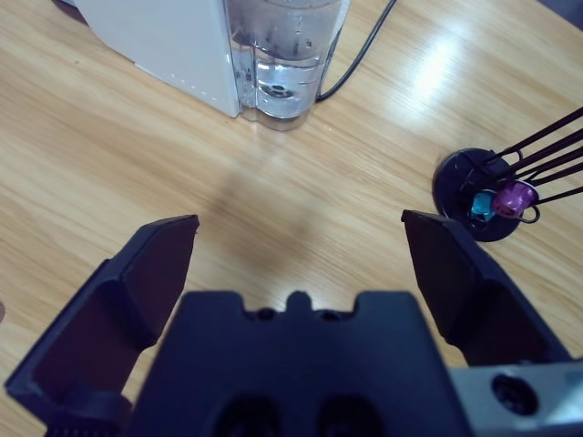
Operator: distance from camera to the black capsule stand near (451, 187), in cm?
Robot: Maybe 30.4 cm.
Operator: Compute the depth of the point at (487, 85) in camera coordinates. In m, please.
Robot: 0.346 m, roughly.
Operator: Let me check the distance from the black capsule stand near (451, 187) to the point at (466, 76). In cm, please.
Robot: Around 16.2 cm.
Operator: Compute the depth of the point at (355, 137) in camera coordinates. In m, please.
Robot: 0.311 m, roughly.
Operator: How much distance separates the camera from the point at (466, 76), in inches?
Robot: The camera is 13.5 in from the point at (466, 76).
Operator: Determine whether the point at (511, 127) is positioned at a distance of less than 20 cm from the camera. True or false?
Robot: False.
